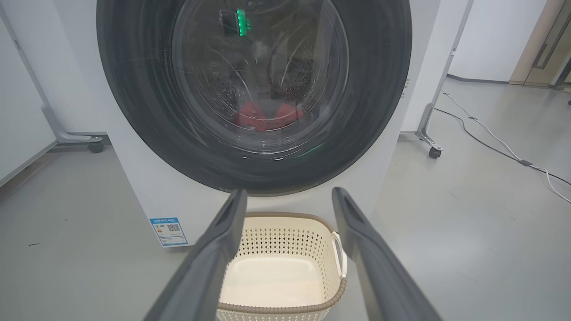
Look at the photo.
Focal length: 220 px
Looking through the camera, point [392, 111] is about 15 in away.
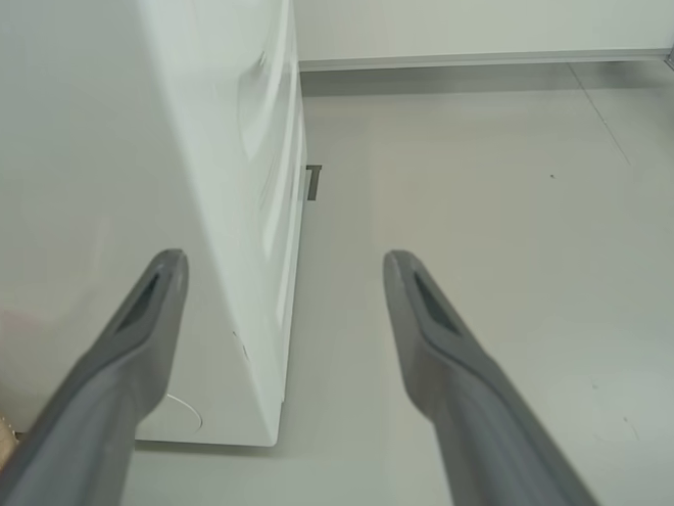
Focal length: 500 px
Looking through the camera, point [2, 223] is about 9 in away.
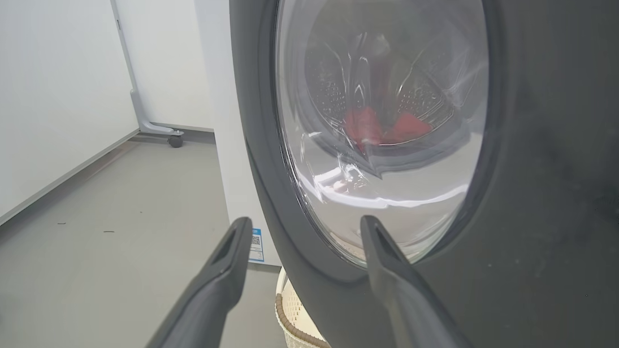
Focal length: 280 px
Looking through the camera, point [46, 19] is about 29 in away.
